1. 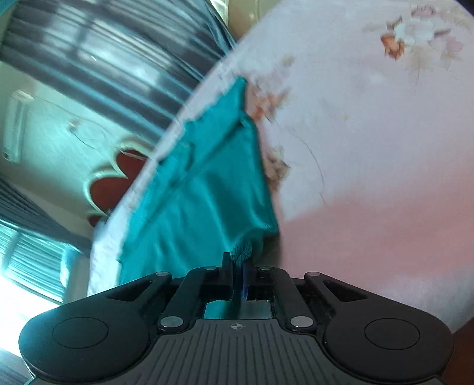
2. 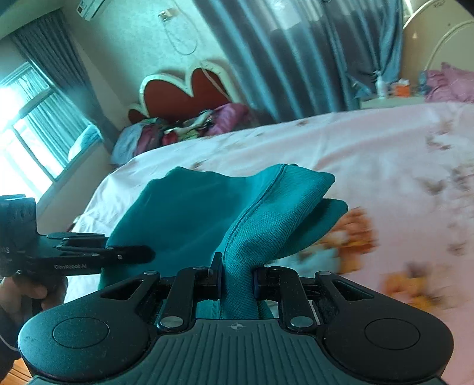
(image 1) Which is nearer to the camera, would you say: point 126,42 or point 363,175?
Point 363,175 is closer to the camera.

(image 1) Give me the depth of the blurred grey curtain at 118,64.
About 4 feet.

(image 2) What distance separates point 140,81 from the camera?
Close to 6 feet.

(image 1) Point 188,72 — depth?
Around 5 feet.

